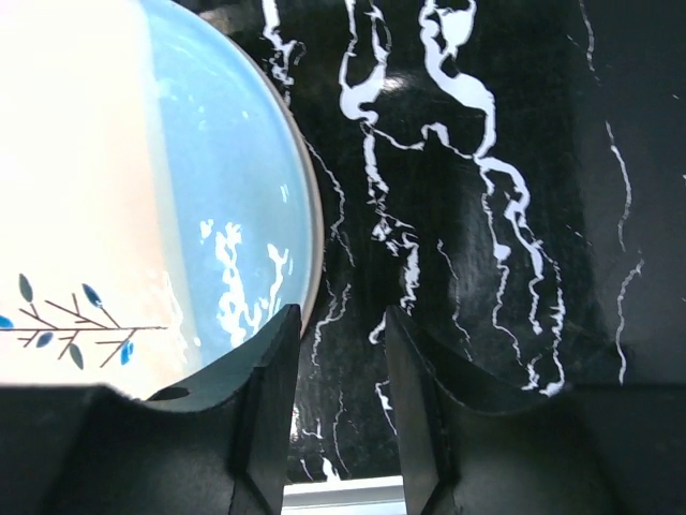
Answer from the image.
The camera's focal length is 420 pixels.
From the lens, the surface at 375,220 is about 19.0 centimetres away.
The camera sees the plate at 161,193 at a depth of 18.2 centimetres.
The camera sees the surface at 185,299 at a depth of 18.8 centimetres.
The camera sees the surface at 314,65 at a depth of 18.5 centimetres.
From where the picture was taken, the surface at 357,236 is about 19.2 centimetres away.
